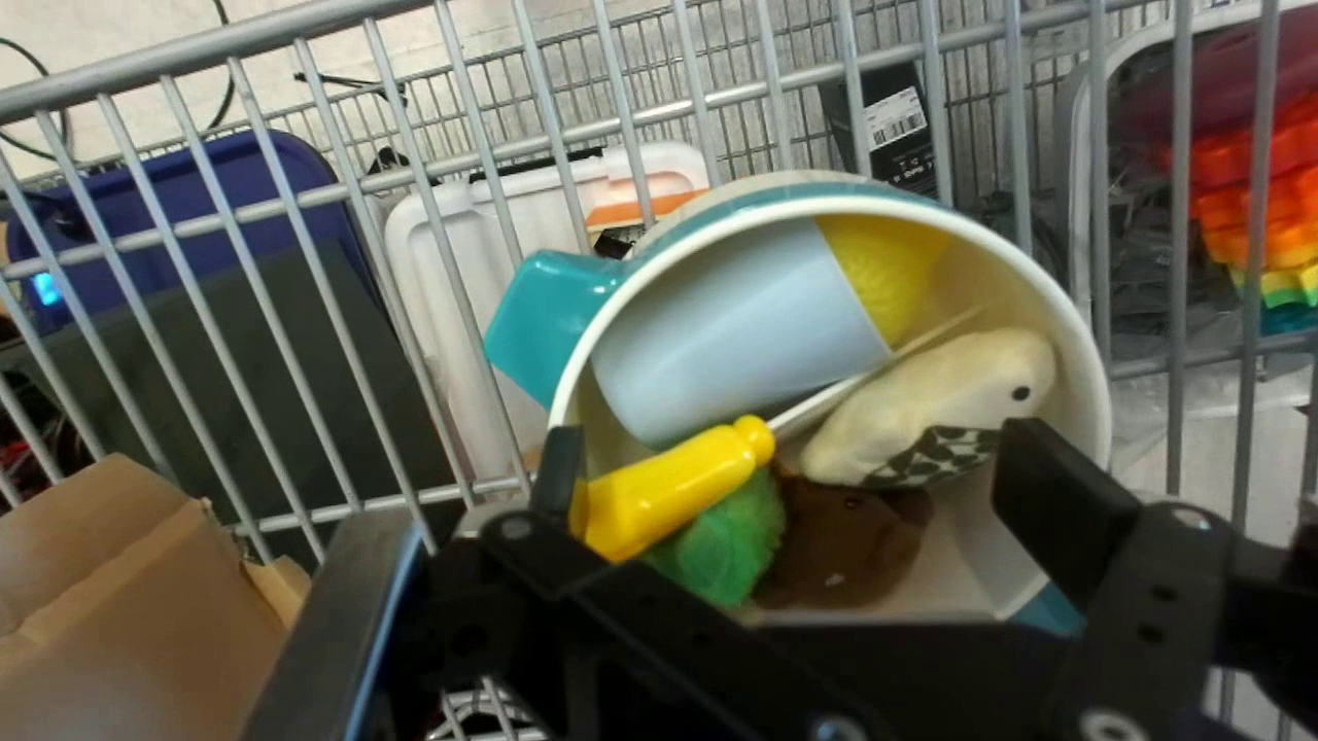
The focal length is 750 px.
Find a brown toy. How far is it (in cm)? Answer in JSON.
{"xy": [853, 536], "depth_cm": 20.3}
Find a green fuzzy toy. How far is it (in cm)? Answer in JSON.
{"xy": [716, 557], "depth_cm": 18.9}
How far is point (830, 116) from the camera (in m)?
0.741
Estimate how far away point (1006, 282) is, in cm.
16.1
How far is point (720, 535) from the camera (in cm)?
18.9
